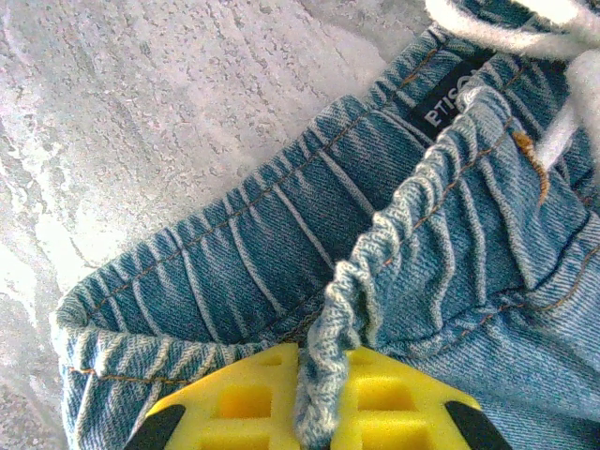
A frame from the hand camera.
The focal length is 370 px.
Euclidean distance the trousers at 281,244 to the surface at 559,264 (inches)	3
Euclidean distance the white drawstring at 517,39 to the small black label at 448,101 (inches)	1
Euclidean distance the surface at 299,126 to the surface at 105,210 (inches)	3
